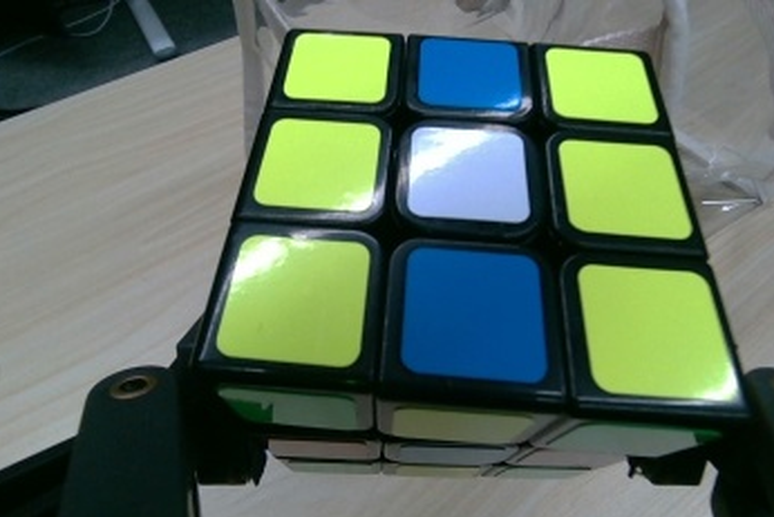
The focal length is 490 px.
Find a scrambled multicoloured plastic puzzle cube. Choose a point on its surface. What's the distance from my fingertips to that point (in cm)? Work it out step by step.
Where the fingertips would meet: pixel (432, 301), depth ~ 11.4 cm
Scrambled multicoloured plastic puzzle cube: pixel (466, 325), depth ~ 6.6 cm
Forward = object depth - fingertip depth = 6.6 - 11.4 = -4.8 cm
Right of the fingertips ~ 0.1 cm
Down from the fingertips ~ 0.0 cm
Total distance = sqrt(forward**2 + right**2 + down**2) = sqrt((-4.8)**2 + 0.1**2 + 0.0**2) = 4.8 cm
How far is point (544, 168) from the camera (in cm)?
8.0
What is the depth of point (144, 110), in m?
0.360
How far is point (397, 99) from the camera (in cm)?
8.7
